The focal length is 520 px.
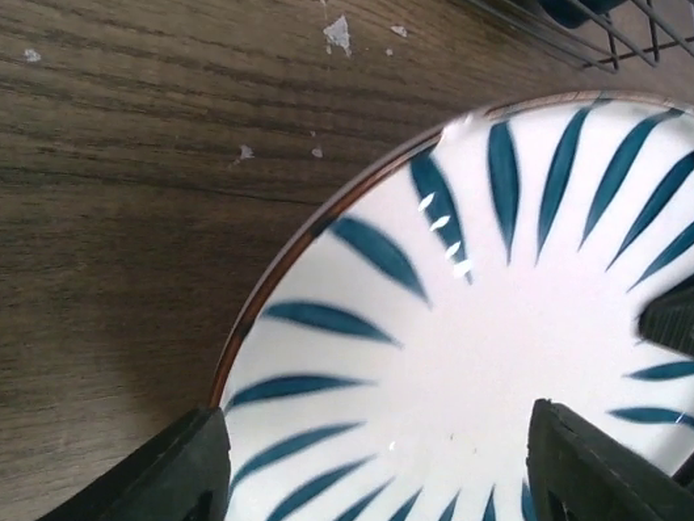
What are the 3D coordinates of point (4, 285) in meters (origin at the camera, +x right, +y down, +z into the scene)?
(-0.089, 0.006, 0.137)

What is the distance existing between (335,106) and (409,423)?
132mm

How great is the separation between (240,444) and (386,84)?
0.174 m

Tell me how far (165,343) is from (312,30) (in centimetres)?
14.0

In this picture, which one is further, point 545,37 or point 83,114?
point 545,37

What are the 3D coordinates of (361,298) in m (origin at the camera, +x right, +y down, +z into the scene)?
(0.004, 0.010, 0.135)

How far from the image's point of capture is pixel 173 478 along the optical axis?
0.071m

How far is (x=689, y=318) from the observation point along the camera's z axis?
0.175m

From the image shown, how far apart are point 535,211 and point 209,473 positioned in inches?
4.33

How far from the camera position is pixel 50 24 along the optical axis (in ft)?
0.495

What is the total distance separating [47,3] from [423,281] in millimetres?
135

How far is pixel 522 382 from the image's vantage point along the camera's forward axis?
0.175 m

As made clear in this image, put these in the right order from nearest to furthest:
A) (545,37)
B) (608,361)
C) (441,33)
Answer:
(608,361)
(441,33)
(545,37)

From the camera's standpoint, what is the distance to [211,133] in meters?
0.180

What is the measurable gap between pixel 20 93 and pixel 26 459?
9.8 cm

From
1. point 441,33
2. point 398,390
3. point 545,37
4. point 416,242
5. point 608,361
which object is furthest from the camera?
point 545,37

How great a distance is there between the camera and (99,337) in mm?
150

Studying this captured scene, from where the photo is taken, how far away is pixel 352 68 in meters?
0.227

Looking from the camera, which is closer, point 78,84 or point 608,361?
point 78,84

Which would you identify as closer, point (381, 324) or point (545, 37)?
point (381, 324)

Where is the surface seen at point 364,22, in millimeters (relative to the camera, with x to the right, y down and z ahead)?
(8, -110, 236)

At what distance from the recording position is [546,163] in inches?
5.46

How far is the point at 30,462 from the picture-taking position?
137 millimetres
